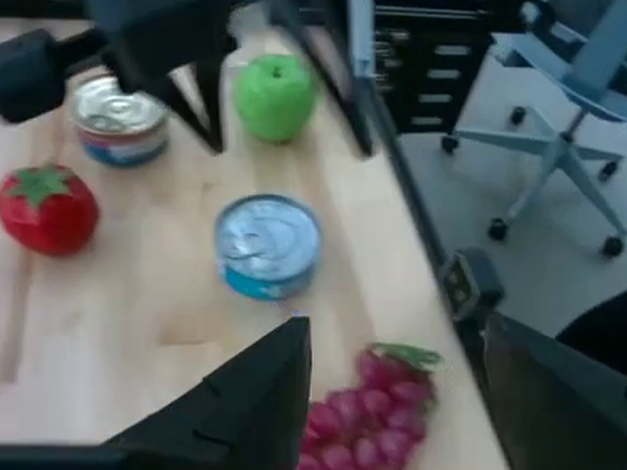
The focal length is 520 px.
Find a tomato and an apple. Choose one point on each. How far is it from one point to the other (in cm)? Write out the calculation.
Tomato: pixel (48, 210), depth ≈ 36.0 cm
Apple: pixel (277, 96), depth ≈ 47.1 cm
Offset across the image ≈ 18.2 cm
Depth offset = 47.1 - 36.0 = 11.1 cm
Straight-line distance = √(offset across the image² + depth offset²) = √(18.2² + 11.1²) = 21.3 cm
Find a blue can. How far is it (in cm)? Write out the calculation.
Location: (266, 246)
Edge pixels: (216, 246), (320, 246)
Apparent span = 320 - 216 = 104 px
Real span ≈ 8.0 cm
Distance from the camera = focal length × real span / apparent span = 520 × 8.0 / 104 = 40.0 cm
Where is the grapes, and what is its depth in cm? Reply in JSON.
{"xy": [367, 429], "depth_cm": 32.5}
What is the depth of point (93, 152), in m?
0.453
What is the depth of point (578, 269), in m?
1.659
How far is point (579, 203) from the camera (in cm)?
184.5
